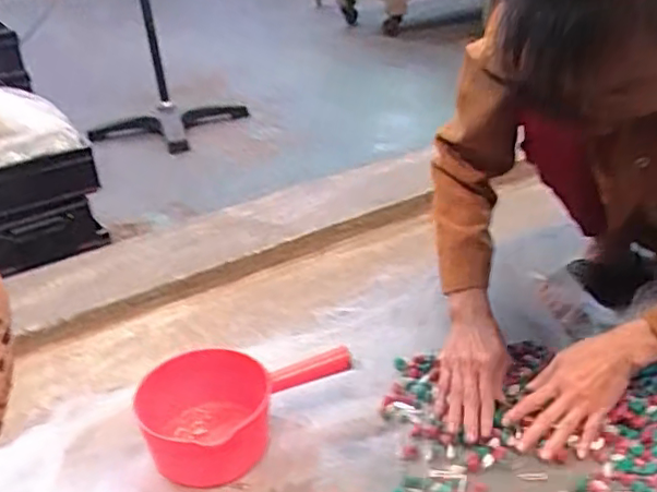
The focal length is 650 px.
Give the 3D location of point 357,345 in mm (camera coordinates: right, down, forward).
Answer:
(40, 137, 890)

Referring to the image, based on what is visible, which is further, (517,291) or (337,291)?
(337,291)

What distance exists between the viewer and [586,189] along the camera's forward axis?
2.717 feet

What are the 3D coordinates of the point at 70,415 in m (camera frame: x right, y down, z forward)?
(-0.292, 0.191, 0.737)

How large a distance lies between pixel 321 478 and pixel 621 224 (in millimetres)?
498

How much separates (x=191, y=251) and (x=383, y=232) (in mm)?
417

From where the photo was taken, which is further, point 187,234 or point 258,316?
point 187,234

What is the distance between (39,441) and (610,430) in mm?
649

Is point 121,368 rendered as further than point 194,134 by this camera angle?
No

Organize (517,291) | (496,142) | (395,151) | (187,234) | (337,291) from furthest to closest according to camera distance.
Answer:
(395,151) > (187,234) > (337,291) > (517,291) > (496,142)

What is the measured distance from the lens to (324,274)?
1.313m

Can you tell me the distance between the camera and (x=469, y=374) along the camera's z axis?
771mm

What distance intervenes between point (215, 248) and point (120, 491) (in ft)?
2.270

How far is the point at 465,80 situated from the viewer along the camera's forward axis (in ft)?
2.654

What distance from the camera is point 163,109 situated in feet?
8.258

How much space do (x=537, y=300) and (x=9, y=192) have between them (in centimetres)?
109.5

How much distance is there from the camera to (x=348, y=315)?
92.6 centimetres

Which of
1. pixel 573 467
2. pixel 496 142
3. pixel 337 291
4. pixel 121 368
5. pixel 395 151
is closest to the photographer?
pixel 573 467

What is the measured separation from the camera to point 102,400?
2.495 ft

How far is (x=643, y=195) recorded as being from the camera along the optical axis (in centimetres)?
76.0

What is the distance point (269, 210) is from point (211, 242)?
15.6 cm

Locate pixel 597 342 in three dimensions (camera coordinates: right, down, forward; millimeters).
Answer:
(312, 111, 744)

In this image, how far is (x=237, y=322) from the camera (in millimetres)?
1212
